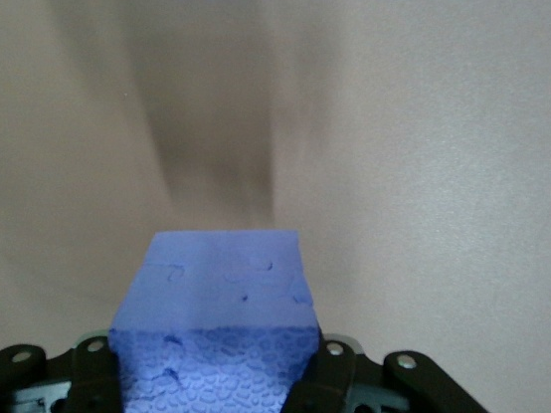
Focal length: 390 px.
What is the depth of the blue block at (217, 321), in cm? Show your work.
True size ≈ 5.7 cm
Edges: (113, 321), (316, 321)
Apparent size = 316 - 113 = 203 px
Depth = focal length × true size / apparent size = 390 × 5.7 / 203 = 11.0 cm
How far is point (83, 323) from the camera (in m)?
0.31
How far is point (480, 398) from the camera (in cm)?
24.7
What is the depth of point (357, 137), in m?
0.20
